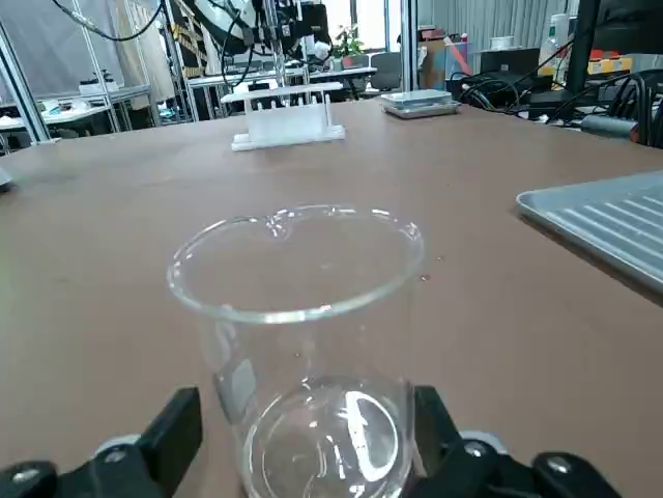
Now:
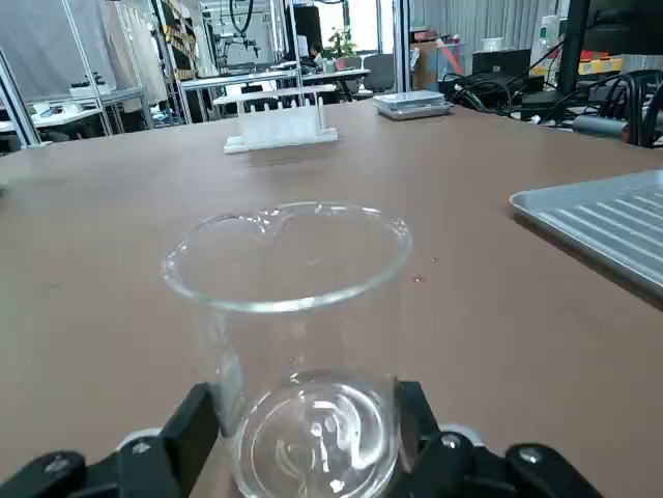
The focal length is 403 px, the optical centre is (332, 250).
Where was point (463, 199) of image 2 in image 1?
[470, 198]
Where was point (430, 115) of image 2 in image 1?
[437, 114]
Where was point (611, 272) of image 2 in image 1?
[618, 272]
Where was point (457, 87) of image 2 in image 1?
[464, 86]
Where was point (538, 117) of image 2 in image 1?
[546, 117]
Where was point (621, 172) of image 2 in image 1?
[629, 173]
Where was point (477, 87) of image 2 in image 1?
[484, 86]
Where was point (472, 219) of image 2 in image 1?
[479, 218]
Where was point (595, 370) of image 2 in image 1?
[601, 369]
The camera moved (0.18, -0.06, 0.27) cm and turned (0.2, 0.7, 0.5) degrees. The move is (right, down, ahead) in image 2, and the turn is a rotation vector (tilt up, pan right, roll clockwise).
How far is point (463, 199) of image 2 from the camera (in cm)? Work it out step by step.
Same point in image 1: (470, 198)
Lens distortion: small
Without the rotation = (470, 198) rotated by (-0.2, -0.7, -0.5) degrees = (464, 198)
Parallax in x = 464 - 463 = 1 px, too small to triangulate
Depth ≈ 42.1 cm
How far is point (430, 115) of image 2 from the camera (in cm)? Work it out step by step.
Same point in image 1: (437, 114)
Lens distortion: small
Without the rotation = (437, 114) rotated by (-0.2, -0.7, -0.5) degrees = (430, 115)
Parallax in x = 430 - 430 = 0 px, too small to triangulate
Depth ≈ 91.2 cm
